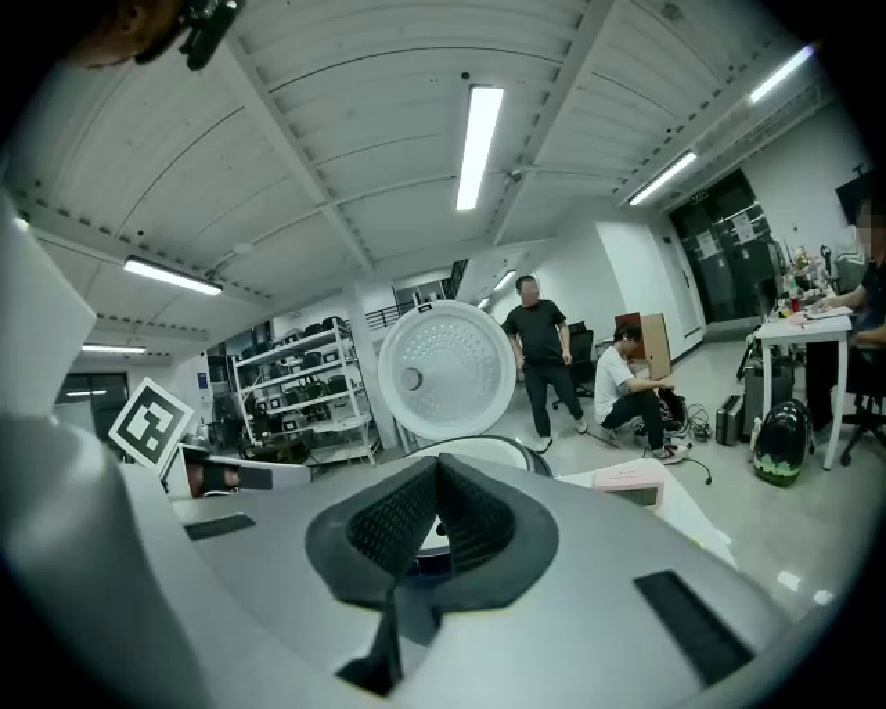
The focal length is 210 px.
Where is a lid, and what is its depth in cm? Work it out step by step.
Position in the image: (446, 366)
Edges: (378, 383), (512, 356)
Apparent size = √((512 − 378)² + (383 − 356)²) = 137 px
Real size ≈ 26.7 cm
Distance = focal length × real size ÷ apparent size = 210 × 26.7 ÷ 137 = 40.9 cm
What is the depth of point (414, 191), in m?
1.925
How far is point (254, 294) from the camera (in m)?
2.648
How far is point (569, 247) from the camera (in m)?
2.978
